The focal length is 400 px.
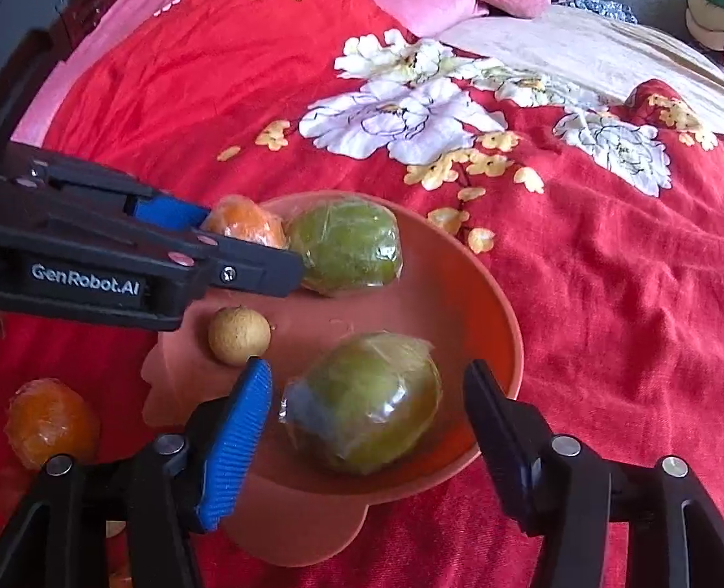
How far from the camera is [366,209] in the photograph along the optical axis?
17.0 centimetres

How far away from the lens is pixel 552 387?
13.6 cm

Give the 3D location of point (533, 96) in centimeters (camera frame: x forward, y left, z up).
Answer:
(33.0, -16.9, 19.1)

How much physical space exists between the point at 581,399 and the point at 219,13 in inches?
16.57

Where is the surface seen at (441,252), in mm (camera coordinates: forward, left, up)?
(172, -35, 18)

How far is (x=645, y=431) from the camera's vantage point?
0.117 m

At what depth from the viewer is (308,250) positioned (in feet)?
0.547

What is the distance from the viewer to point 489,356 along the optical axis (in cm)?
14.0

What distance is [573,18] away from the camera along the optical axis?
84.9 cm

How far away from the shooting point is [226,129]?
29.1 cm

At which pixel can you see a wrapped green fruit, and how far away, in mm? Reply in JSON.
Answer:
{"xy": [345, 249], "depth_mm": 164}

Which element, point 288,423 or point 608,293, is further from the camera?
point 608,293

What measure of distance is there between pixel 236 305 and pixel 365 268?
6.1cm

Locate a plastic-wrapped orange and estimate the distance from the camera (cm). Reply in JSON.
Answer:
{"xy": [242, 223], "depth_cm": 14.6}

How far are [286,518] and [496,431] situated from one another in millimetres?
65

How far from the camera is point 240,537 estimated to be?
0.098 metres

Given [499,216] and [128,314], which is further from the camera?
[499,216]

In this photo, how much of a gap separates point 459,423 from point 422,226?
0.307 feet

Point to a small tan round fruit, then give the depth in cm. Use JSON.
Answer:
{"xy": [240, 335], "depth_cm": 15.0}

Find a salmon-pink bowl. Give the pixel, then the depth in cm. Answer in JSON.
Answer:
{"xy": [475, 308], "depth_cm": 15.5}

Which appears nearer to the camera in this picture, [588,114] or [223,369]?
[223,369]
